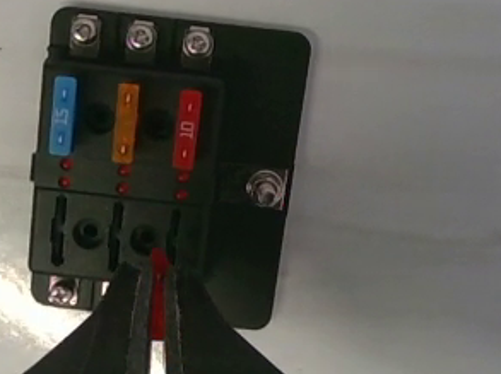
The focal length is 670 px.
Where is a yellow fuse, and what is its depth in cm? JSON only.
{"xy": [125, 91], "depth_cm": 16.8}
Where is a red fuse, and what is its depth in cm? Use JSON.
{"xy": [190, 103], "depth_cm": 16.8}
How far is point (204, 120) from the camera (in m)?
0.17
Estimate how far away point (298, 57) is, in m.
0.18
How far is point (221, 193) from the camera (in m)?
0.19
